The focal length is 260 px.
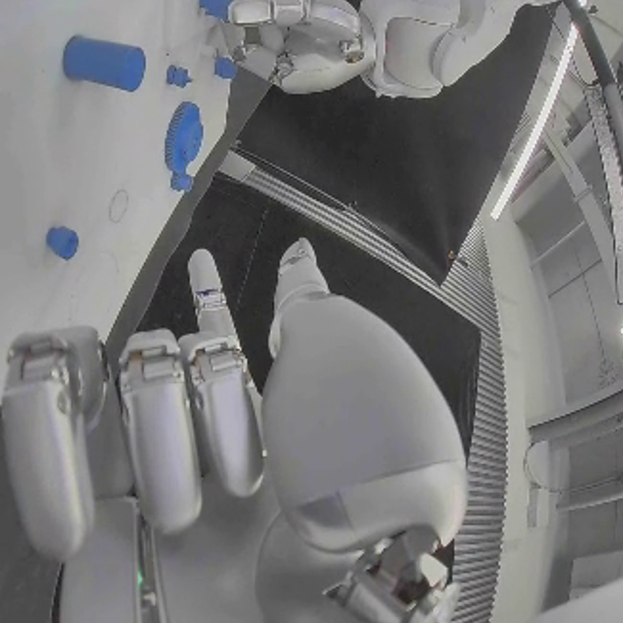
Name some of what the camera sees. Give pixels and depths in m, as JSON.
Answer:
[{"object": "cylinder", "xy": [104, 64], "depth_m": 0.066}]

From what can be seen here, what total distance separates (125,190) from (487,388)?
1782 mm

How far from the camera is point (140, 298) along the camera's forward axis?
27.2cm

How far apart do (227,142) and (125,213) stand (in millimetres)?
305

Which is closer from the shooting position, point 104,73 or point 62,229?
point 104,73

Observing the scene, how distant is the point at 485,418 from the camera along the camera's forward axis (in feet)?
4.227

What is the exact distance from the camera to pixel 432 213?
1.201m

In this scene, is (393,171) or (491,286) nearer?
(393,171)

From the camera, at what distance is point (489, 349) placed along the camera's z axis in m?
1.484

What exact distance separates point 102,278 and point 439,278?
1592 mm

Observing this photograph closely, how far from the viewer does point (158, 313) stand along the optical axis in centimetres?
70.7

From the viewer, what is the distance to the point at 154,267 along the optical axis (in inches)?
11.29

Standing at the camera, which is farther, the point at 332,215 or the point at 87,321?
the point at 332,215

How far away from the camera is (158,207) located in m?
0.240

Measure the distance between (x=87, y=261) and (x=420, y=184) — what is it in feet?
4.190

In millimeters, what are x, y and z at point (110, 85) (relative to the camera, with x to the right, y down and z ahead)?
(-84, -79, 72)

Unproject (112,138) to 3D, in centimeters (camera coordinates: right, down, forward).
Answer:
(-12.8, -9.1, 12.1)

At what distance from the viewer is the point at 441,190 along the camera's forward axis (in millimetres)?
1115
